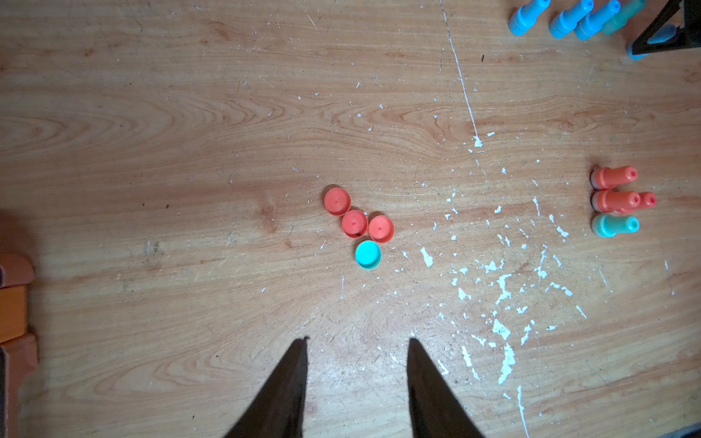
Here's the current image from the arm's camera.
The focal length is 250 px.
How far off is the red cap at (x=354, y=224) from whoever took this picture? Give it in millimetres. ~247 mm.
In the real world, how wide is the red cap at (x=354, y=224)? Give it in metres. ~0.026 m.
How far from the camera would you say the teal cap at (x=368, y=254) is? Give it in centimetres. ~24.6 cm.
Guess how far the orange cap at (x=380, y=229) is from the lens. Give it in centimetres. ~25.2 cm.
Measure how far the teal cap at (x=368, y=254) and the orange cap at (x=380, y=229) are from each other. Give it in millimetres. ~28 mm.
